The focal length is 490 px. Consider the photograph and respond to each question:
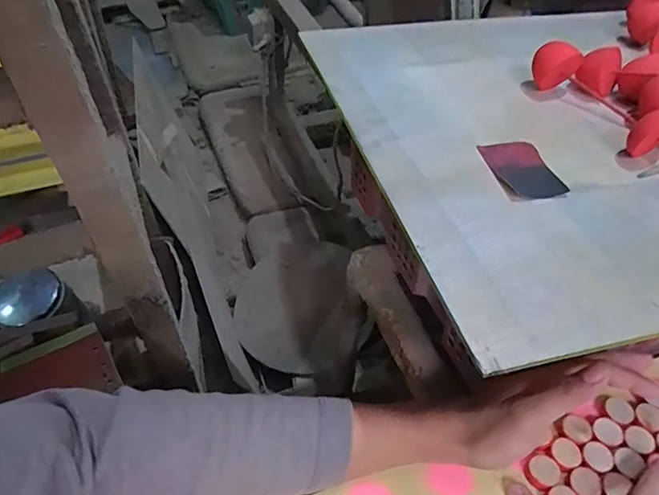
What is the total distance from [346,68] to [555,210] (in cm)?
22.2

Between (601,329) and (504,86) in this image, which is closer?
(601,329)

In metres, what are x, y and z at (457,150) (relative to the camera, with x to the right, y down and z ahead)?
(0.093, -0.070, 0.359)

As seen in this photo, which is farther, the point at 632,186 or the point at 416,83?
the point at 416,83

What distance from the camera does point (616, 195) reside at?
0.325 m

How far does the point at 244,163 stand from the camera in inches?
59.63

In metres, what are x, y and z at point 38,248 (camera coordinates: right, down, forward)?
(-0.267, 0.001, 0.453)

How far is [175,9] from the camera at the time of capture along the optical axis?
85.72 inches

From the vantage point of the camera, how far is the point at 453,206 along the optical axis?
1.028ft

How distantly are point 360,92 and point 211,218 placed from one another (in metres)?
1.090

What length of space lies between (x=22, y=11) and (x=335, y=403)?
0.314m

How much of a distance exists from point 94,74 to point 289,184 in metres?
0.757

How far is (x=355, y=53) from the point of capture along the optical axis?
461mm

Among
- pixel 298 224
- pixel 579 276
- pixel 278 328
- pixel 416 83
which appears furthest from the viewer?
pixel 298 224

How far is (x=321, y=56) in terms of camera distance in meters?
0.449

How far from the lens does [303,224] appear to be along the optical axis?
50.98 inches

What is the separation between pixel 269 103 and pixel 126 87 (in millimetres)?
546

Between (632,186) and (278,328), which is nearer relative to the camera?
(632,186)

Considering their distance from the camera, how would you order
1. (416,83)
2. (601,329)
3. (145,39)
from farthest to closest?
(145,39), (416,83), (601,329)

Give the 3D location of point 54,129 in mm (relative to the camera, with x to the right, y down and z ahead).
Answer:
(-201, -86, 361)

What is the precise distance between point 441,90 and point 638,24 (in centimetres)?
24.6

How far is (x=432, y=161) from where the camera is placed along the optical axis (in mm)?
348

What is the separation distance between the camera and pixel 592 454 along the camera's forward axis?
0.369m
